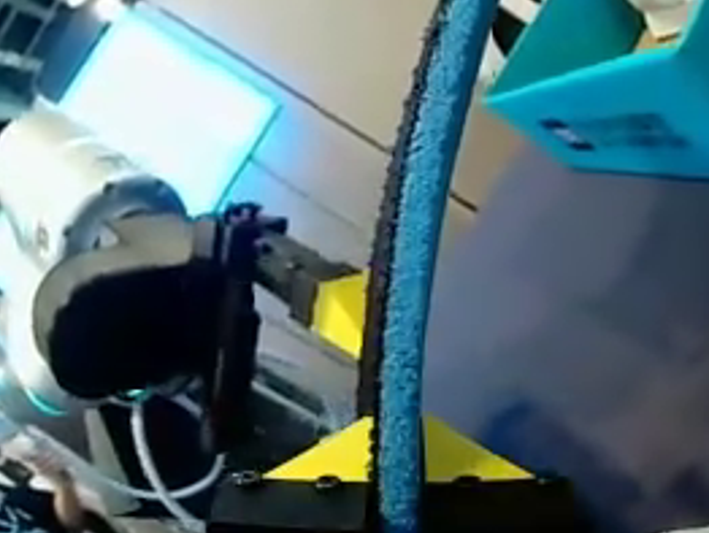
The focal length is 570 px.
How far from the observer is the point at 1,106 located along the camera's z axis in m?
4.939

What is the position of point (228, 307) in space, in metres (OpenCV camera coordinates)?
(-0.058, 0.019, 0.259)

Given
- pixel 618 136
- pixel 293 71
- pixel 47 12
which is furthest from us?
pixel 47 12

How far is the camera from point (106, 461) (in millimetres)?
1901

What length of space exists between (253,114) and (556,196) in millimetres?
1319

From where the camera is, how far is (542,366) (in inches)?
19.61

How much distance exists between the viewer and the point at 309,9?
1842 millimetres

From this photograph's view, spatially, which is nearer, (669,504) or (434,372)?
(669,504)

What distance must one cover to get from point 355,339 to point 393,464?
120mm

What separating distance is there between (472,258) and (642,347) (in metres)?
0.428

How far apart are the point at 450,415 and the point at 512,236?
24.8 centimetres

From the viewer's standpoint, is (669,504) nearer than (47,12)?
Yes

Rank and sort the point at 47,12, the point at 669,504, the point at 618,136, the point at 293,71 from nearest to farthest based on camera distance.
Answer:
the point at 669,504
the point at 618,136
the point at 293,71
the point at 47,12

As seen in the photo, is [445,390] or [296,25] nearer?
[445,390]

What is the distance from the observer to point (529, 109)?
1.756 feet

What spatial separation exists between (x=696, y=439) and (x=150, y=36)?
1.830 metres

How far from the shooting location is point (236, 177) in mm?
1831

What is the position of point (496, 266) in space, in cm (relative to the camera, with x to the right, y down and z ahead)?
(18.1, 0.1, 71.2)

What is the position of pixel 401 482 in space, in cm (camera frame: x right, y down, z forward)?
(0.7, 3.3, 8.3)

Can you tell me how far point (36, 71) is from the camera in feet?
17.287

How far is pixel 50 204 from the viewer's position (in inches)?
12.16

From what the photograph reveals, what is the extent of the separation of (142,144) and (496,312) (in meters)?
1.433

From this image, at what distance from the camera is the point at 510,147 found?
6.608ft
